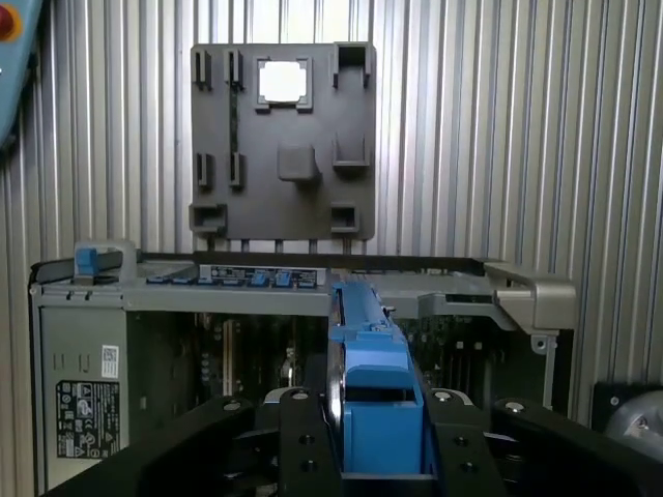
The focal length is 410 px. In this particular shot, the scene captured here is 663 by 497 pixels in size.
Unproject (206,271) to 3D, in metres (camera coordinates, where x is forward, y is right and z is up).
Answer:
(0.454, -0.139, -0.020)

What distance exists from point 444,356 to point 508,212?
17.9 cm

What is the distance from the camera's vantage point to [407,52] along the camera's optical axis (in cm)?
45.2

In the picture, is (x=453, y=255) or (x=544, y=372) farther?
(x=453, y=255)

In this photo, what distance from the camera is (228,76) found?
1.416ft

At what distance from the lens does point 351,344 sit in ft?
0.42

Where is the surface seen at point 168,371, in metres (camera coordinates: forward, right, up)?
(0.394, -0.159, -0.114)

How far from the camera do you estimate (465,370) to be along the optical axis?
46.1 centimetres

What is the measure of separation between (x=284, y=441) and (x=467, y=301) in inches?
10.10

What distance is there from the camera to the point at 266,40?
0.45 metres

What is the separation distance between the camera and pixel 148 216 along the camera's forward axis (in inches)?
18.59

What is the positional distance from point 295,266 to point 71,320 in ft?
0.71

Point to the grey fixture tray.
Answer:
(282, 145)

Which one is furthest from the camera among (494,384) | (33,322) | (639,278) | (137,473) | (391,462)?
(639,278)

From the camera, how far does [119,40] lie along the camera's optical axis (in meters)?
0.46

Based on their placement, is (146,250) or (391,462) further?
(146,250)

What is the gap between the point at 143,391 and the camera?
342mm

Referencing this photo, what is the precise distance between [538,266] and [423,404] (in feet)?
1.37
